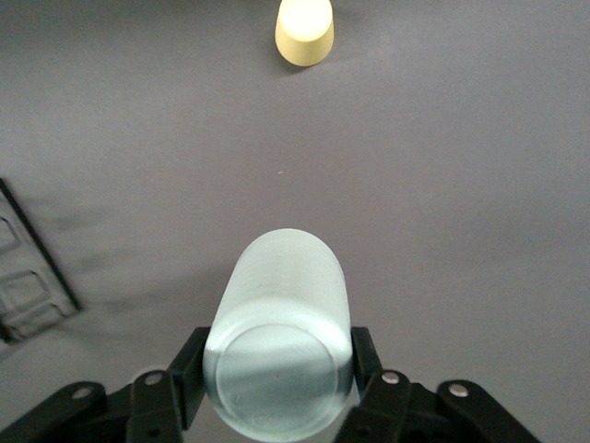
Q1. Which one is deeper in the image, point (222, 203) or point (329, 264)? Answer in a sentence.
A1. Of point (329, 264) and point (222, 203), the camera is farther from point (222, 203).

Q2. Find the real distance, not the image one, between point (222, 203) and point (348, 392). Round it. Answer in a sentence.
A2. Measured in 3D, the distance from point (222, 203) to point (348, 392) is 0.41 meters.

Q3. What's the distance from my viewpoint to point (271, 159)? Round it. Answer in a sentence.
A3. Relative to the camera, point (271, 159) sits at a depth of 0.49 meters.

